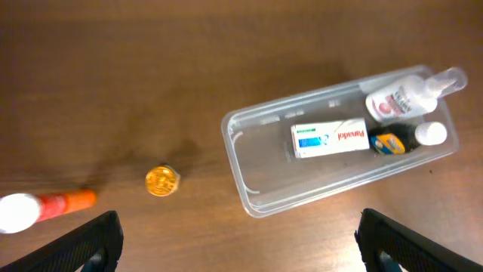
If the white bottle seen at x=404, y=100 and the small gold-lidded jar seen at x=163, y=177 are sorted by x with reverse=True, which ends up last, the small gold-lidded jar seen at x=163, y=177 or the white bottle seen at x=404, y=100?
Answer:
the small gold-lidded jar
If the white bottle seen at x=404, y=100 rolls and bumps the small gold-lidded jar seen at x=163, y=177, does the small gold-lidded jar seen at x=163, y=177 get pushed right or left as the camera sees it?
Answer:
left
In a NumPy image array indexed as img[row, col] with row 0 at the top, is the row index of the white bottle seen at x=404, y=100 smaller than that of the small gold-lidded jar seen at x=163, y=177?
Answer:
yes
Treating the picture as a map oriented with south at the top, which is further south: the white bottle seen at x=404, y=100 or the small gold-lidded jar seen at x=163, y=177?
Answer:
the white bottle
